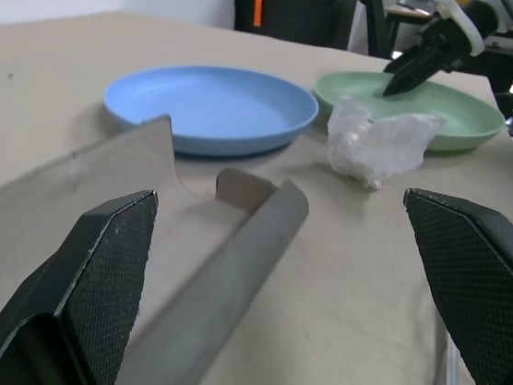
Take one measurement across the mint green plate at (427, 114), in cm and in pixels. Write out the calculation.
Physical span ~ 18.7 cm
Edges: (321, 79), (492, 136)
Span in the image = sqrt((492 - 321)**2 + (136 - 79)**2) = 180 px
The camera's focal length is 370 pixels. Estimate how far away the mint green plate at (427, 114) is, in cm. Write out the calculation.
Depth = focal length * physical span / span in the image = 370 * 18.7 / 180 = 38.4 cm
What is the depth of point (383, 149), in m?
0.261
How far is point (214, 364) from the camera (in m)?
0.144
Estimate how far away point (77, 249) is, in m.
0.066
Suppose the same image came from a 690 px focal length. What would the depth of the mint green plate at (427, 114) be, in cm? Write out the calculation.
Depth = focal length * physical span / span in the image = 690 * 18.7 / 180 = 71.7 cm
